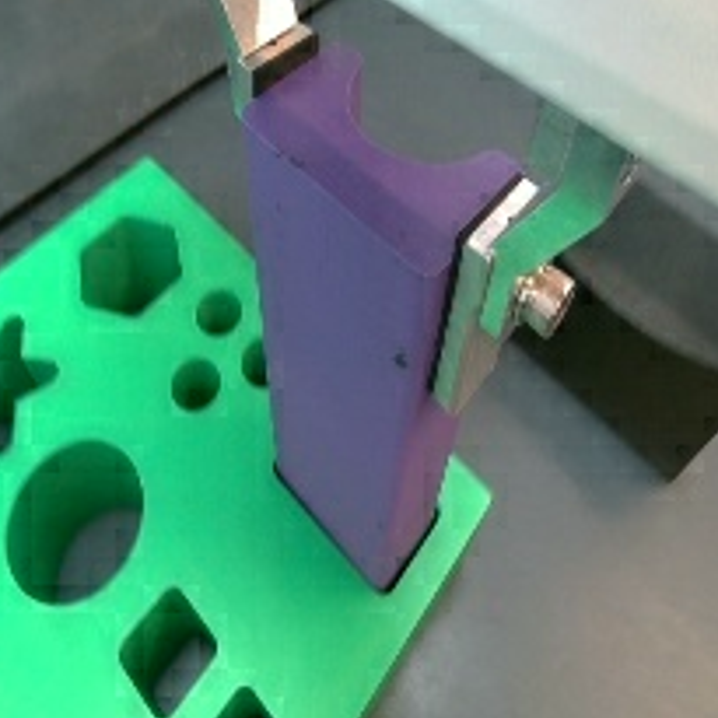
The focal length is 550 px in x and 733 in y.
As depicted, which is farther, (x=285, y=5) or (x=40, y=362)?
(x=40, y=362)

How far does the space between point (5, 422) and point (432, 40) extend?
37.1 cm

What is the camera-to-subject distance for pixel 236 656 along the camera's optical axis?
186 millimetres

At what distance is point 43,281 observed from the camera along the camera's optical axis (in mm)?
253

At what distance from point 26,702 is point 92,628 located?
2.6 cm

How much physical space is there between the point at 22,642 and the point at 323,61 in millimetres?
176

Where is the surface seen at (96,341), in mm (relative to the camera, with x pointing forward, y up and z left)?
(240, 6, 118)

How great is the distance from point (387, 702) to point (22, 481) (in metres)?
0.164

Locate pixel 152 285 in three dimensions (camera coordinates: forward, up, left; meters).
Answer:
(0.306, 0.031, 0.117)

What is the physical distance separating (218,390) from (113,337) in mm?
51

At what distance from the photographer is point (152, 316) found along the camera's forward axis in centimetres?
24.8

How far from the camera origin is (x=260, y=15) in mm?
131

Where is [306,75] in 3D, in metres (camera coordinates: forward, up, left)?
(0.139, 0.053, 0.013)

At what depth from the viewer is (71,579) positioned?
0.770ft

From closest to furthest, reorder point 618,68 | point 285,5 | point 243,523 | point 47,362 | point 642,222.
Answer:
point 618,68, point 285,5, point 243,523, point 47,362, point 642,222

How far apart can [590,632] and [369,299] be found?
19.0 cm

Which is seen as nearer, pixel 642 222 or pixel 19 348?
pixel 19 348

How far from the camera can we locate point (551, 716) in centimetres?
23.0

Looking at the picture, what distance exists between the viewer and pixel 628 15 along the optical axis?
6.5cm

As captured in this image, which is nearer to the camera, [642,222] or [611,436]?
[611,436]

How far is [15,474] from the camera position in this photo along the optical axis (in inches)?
8.24

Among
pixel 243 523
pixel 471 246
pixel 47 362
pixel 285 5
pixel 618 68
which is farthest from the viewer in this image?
pixel 47 362

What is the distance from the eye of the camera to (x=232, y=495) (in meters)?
0.213
